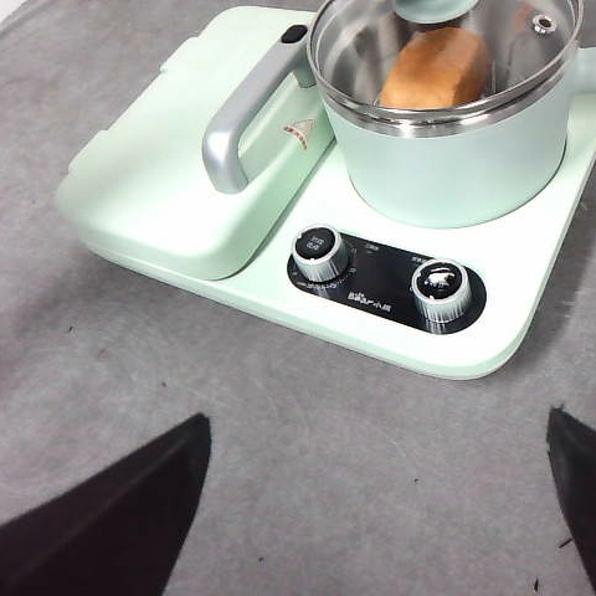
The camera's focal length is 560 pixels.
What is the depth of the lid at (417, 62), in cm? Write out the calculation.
Real size ≈ 14.3 cm
Endpoints: (311, 62), (564, 62)
Apparent size = 564 − 311 = 253 px
Depth = focal length × real size / apparent size = 560 × 14.3 / 253 = 31.7 cm
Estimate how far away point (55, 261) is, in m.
0.505
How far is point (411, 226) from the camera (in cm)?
37.4
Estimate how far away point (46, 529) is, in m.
0.077
